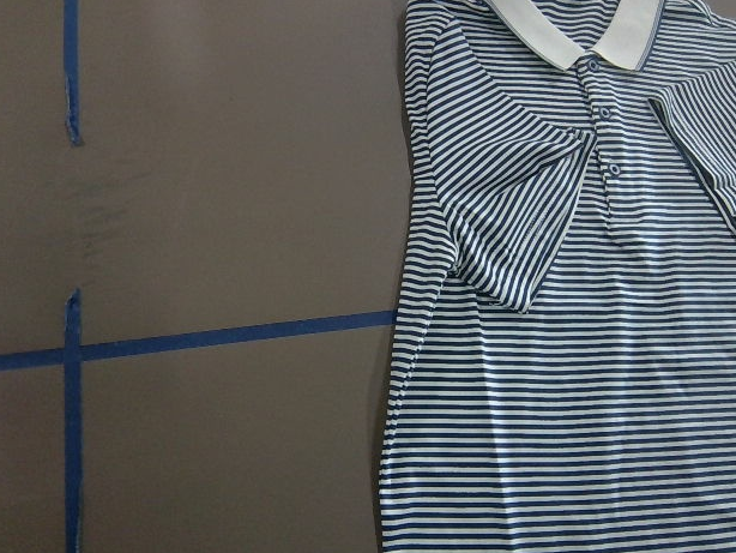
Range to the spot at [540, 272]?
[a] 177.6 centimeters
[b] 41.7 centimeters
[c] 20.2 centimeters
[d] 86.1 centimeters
[b]

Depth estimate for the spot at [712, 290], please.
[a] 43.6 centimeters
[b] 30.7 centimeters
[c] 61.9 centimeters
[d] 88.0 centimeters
[a]

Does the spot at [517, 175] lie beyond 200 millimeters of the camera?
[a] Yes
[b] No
[a]

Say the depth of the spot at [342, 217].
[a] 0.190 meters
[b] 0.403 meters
[b]

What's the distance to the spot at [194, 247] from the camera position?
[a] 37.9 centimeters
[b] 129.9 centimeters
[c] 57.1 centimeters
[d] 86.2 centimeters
[a]

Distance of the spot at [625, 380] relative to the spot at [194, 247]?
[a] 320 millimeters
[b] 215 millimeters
[a]

